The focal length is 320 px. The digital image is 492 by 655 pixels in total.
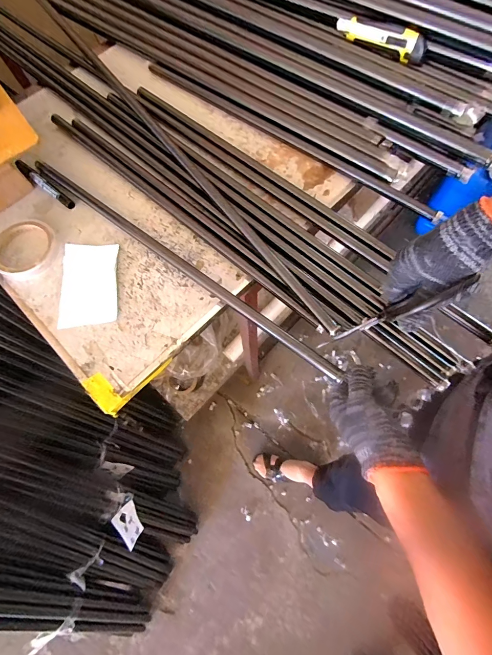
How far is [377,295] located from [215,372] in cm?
64.6

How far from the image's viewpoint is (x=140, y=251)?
0.484 meters

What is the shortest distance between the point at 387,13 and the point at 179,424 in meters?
1.173

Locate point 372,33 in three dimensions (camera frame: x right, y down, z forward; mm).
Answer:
(216, -503, 542)

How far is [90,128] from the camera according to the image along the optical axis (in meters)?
0.552

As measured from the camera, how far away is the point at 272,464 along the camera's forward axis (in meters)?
1.084

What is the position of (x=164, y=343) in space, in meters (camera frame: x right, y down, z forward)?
(-0.112, 0.022, 0.434)

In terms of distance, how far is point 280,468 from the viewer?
1062 mm

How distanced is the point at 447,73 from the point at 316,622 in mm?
1418

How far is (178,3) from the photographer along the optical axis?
618mm

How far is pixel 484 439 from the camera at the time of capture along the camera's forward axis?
29.5 centimetres

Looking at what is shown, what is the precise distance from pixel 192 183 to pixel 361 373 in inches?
15.02

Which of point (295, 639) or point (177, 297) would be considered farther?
point (295, 639)

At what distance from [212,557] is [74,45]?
1386mm

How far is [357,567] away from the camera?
101.6 centimetres

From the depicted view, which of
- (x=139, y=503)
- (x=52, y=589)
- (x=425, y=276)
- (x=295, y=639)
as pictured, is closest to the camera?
(x=425, y=276)

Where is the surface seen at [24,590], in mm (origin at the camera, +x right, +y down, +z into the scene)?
(-426, 506, 612)

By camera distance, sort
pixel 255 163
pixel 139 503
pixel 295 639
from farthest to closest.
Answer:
pixel 295 639
pixel 139 503
pixel 255 163

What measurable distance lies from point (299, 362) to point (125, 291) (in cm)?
86.5

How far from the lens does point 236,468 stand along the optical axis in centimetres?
112.1

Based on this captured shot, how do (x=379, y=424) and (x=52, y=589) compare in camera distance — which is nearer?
(x=379, y=424)

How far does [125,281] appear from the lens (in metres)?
0.467

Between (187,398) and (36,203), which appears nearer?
(36,203)
